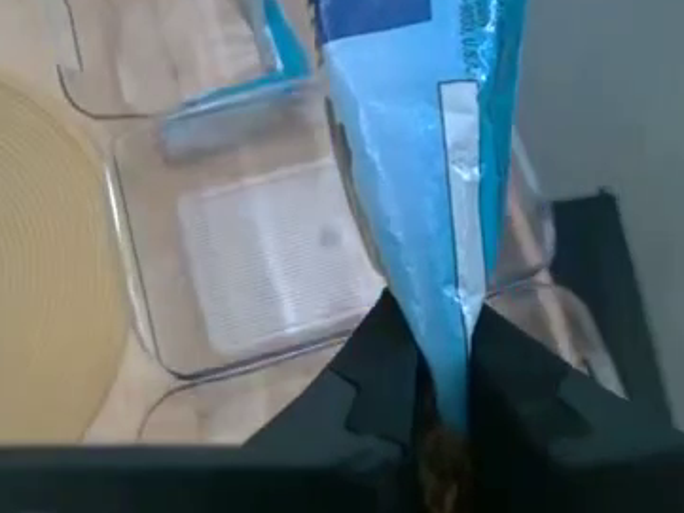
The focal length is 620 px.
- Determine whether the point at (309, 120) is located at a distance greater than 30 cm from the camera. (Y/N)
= Y.
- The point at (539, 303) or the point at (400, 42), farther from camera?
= point at (539, 303)
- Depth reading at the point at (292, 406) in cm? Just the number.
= 6.6
